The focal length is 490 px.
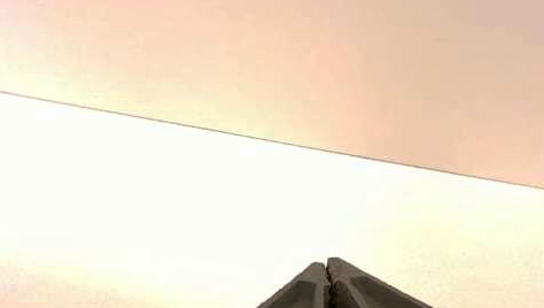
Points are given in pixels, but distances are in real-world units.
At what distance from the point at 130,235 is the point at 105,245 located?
0.089ft

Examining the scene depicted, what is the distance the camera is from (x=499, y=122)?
534 mm

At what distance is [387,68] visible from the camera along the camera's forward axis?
1.737ft

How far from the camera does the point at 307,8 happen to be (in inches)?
20.16

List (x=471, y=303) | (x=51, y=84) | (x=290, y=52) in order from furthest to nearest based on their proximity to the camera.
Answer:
(x=51, y=84)
(x=290, y=52)
(x=471, y=303)

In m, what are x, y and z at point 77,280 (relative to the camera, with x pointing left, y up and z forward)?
(0.190, -0.125, 0.477)

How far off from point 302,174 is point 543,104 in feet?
0.899

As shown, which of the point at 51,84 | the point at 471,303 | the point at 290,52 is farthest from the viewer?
the point at 51,84

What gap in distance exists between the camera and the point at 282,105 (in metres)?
0.596

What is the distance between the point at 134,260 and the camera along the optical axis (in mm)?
494

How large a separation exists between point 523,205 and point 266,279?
0.319 m

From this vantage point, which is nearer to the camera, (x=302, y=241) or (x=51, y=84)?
(x=302, y=241)

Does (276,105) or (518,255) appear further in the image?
(276,105)

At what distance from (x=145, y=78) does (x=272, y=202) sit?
0.750 ft

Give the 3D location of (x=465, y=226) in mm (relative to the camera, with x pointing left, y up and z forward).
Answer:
(-217, -82, 531)

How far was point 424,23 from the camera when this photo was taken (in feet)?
1.603

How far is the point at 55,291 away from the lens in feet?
1.536

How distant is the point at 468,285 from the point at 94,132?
0.484 meters

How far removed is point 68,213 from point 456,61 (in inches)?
17.49

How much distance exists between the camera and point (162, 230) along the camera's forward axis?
523 mm

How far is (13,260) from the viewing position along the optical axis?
1.620 feet

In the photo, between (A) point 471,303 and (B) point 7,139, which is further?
(B) point 7,139

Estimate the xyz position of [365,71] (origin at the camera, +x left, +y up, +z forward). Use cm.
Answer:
(-10.3, 8.9, 53.9)
